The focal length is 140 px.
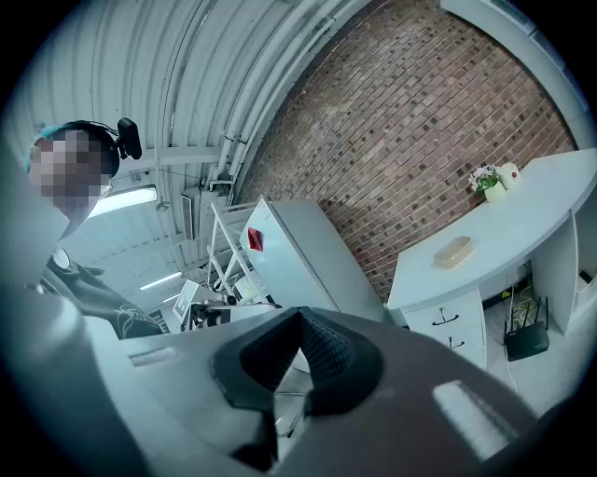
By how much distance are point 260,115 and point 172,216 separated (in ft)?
7.013

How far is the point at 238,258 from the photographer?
3.556 feet

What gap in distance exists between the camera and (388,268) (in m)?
0.975

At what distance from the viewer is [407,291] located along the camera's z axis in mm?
468

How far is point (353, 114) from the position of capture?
792 millimetres

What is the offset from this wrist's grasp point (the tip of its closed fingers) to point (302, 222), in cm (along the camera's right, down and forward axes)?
(3.3, -16.3, 79.7)

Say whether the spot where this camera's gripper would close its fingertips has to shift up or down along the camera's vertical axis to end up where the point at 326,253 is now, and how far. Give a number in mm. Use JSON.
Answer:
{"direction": "down", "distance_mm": 41}

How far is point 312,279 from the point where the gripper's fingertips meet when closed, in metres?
0.638

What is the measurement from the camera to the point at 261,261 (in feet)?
3.147

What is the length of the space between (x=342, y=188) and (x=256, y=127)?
108.1 cm

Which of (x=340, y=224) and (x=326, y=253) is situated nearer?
(x=326, y=253)

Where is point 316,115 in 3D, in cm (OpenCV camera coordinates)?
(15.1, -104.7, 95.7)

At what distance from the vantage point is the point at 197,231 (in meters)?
2.321

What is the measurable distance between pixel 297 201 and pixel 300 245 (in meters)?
0.369

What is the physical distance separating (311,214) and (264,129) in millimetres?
1228

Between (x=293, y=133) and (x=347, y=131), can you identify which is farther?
(x=293, y=133)

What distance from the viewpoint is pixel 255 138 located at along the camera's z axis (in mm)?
1432

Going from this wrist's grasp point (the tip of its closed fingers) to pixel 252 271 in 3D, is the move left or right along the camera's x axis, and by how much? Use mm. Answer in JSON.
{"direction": "left", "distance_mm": 368}

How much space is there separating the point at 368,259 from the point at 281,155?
129.9cm

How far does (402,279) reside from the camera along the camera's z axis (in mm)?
568

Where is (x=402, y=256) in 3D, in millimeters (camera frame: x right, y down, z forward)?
(669, 112, 787)

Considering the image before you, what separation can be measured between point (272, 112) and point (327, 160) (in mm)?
896

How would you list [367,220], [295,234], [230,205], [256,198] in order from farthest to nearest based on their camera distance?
[230,205], [256,198], [367,220], [295,234]

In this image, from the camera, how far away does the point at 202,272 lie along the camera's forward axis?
11.334 feet

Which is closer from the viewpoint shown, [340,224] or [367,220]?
[367,220]

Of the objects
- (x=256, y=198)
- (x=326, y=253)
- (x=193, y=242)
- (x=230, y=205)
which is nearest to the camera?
(x=326, y=253)

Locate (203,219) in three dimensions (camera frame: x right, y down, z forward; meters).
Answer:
(-1.576, -0.331, 2.079)
